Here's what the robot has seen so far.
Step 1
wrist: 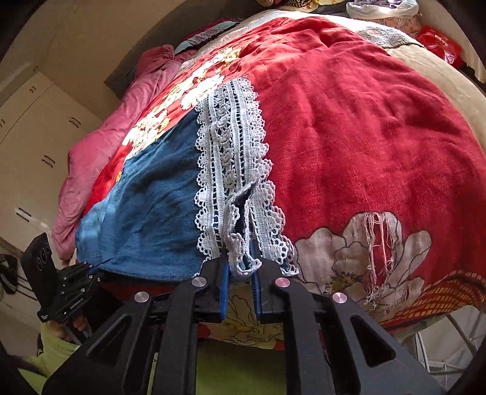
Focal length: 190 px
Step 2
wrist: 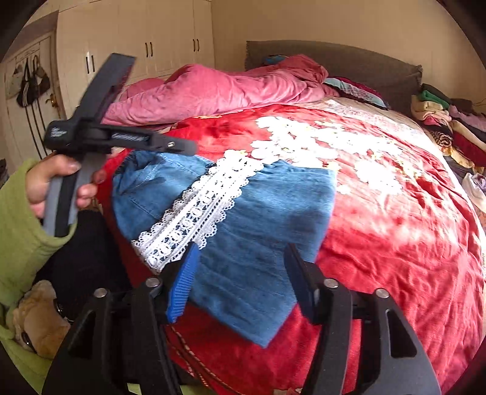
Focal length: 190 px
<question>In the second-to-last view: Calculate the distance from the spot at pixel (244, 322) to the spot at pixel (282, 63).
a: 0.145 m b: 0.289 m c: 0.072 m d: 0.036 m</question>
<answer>b</answer>
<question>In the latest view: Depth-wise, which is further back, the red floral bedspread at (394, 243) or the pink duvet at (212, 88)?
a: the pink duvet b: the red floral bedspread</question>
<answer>a</answer>
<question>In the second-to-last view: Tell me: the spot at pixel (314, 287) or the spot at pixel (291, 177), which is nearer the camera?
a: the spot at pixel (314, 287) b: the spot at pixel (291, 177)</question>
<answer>a</answer>
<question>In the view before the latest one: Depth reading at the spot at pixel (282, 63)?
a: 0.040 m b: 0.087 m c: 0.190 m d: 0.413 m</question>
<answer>c</answer>
